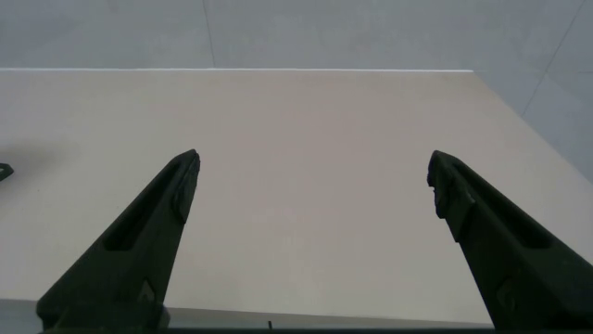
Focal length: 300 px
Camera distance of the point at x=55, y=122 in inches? about 21.0 in
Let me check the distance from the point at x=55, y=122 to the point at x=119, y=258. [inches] about 23.9 in
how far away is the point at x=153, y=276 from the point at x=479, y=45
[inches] about 32.3 in
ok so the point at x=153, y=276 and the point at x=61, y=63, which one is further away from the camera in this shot the point at x=61, y=63
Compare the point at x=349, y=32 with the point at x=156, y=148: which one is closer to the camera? the point at x=156, y=148
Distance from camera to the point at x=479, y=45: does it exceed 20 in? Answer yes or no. yes
